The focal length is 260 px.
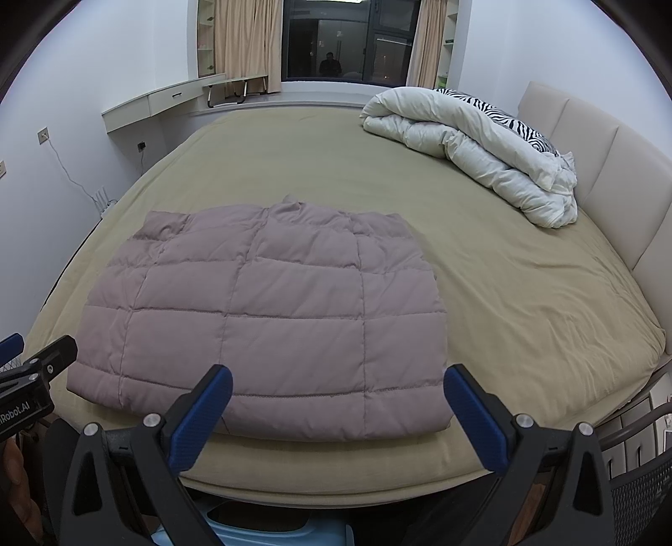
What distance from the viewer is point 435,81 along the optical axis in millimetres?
2315

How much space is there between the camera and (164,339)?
22.5 cm

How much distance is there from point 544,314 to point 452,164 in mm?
746

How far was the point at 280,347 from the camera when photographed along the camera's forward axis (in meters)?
0.25

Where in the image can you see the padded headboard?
(601, 167)

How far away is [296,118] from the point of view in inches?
44.59

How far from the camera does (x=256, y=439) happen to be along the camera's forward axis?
0.22 m

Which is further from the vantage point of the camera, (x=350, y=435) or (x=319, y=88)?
(x=319, y=88)

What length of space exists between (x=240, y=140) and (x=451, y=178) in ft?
2.65

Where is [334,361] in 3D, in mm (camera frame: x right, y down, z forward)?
(-3, 74, 256)

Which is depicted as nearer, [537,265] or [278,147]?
[537,265]

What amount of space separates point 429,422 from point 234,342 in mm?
217

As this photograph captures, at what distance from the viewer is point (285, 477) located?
0.665ft

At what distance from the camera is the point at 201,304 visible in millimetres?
261

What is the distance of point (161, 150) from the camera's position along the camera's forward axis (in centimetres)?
186.7

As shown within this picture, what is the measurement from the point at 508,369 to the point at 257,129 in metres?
1.22

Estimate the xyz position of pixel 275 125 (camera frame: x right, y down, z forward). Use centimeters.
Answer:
(-28.9, -76.7, 100.8)

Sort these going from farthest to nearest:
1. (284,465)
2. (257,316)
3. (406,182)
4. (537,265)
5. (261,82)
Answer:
(261,82) → (406,182) → (537,265) → (257,316) → (284,465)
